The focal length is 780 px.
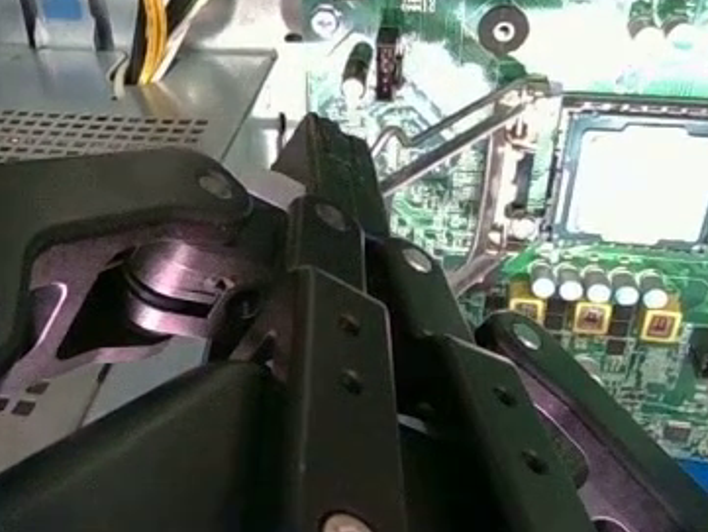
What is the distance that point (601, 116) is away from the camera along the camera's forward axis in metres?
0.196

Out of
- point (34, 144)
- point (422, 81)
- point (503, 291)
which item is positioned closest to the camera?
point (34, 144)

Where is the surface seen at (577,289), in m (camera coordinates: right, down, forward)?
(0.061, 0.006, 0.223)

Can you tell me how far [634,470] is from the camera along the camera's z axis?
4.16 inches

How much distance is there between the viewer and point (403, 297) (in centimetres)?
11.5

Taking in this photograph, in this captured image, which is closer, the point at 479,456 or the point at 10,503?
the point at 10,503

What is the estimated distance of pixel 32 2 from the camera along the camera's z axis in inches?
8.31

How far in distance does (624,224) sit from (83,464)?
0.572 ft

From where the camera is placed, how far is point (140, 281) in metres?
0.111

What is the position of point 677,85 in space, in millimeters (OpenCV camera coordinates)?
(77, -44, 193)

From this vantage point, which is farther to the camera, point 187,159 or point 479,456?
point 187,159

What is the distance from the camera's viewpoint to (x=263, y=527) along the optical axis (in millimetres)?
67

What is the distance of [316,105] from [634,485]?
133 millimetres

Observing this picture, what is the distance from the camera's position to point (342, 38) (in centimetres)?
19.5

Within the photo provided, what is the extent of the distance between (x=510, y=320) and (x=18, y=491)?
0.284ft

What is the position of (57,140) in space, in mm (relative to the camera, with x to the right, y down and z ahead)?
(-68, -29, 172)

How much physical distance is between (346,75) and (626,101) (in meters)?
0.069

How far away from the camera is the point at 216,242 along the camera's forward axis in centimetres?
10.9

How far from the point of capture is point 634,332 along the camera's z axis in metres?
0.240

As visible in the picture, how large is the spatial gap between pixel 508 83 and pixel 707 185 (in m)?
0.055

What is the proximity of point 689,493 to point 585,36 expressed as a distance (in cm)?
11.8

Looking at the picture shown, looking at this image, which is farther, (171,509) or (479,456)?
(479,456)

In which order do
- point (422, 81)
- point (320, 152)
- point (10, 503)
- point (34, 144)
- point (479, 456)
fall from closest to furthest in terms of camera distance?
point (10, 503), point (479, 456), point (320, 152), point (34, 144), point (422, 81)
